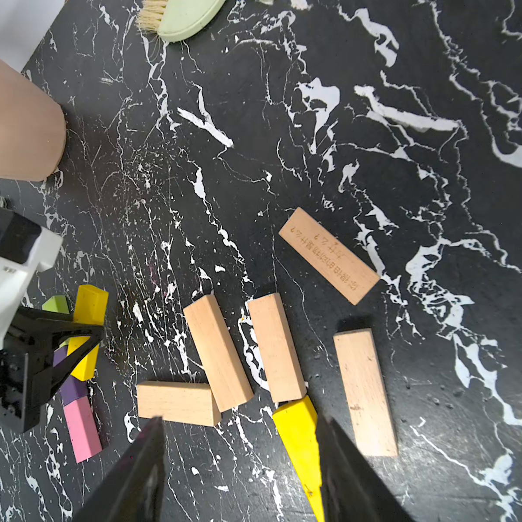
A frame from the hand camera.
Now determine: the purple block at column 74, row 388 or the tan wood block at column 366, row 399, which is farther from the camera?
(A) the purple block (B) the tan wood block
(A)
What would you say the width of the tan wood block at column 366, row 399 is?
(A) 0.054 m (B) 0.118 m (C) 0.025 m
(C)
